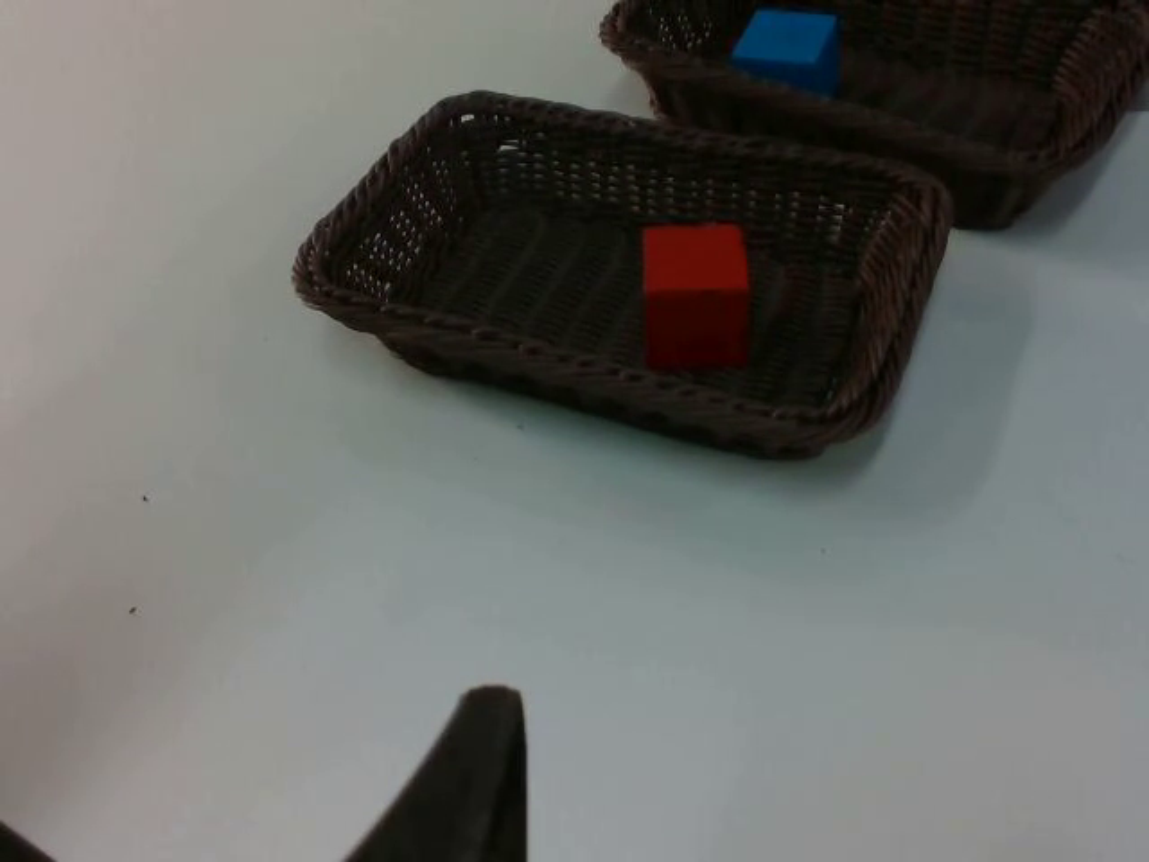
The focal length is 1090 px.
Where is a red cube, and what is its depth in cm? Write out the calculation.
Pixel: (695, 293)
Endpoints: (693, 224), (699, 368)
Size in the image = sqrt((699 - 693)^2 + (368 - 224)^2) = 144 px
Real size: about 6.9 cm
Distance = focal length * real size / size in the image = 1090 * 6.9 / 144 = 52.2 cm
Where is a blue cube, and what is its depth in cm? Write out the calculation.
Pixel: (789, 42)
Endpoints: (732, 47), (839, 58)
Size in the image = sqrt((839 - 732)^2 + (58 - 47)^2) = 108 px
Real size: about 6.3 cm
Distance = focal length * real size / size in the image = 1090 * 6.3 / 108 = 63.6 cm
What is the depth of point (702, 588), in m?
0.46
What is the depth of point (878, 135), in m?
0.58
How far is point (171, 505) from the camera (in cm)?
51.5
